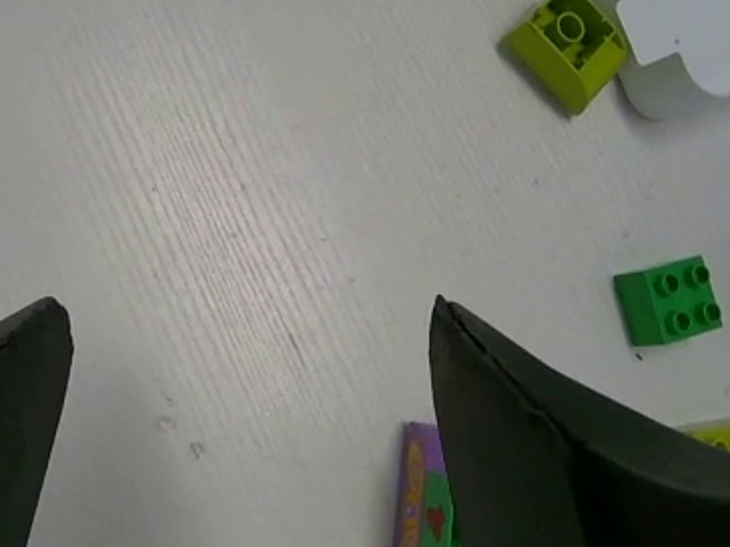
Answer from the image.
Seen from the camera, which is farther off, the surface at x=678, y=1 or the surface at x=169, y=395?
the surface at x=678, y=1
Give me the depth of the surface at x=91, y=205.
275mm
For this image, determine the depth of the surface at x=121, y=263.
277mm
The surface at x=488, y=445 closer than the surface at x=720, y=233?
yes
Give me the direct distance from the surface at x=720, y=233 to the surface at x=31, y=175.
302mm
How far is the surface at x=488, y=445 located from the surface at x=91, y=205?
206mm
